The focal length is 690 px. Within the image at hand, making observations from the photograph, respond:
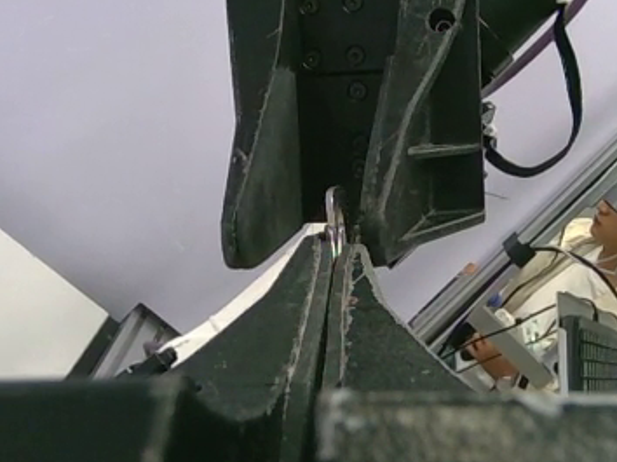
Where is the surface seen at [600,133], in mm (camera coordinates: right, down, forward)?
(358, -119, 808)

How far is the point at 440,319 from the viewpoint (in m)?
0.860

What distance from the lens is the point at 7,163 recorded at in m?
0.846

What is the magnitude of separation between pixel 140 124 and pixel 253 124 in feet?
2.229

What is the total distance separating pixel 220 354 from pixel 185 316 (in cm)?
83.8

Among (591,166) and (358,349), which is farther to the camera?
(591,166)

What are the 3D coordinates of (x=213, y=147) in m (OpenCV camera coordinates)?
(-0.114, -0.102, 0.835)

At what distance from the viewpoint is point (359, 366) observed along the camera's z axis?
0.082 meters

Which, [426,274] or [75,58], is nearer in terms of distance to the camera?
[75,58]

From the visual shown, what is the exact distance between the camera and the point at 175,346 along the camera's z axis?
596 mm

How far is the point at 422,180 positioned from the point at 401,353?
4.93 inches

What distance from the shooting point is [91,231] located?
87.2 centimetres

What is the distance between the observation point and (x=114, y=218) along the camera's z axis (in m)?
0.867

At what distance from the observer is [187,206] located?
860 mm

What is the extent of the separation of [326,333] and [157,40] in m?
0.759

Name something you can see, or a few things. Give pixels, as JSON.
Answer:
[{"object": "keyring", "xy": [333, 210]}]

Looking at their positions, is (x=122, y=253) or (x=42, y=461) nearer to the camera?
(x=42, y=461)

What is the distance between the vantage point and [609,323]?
896 mm
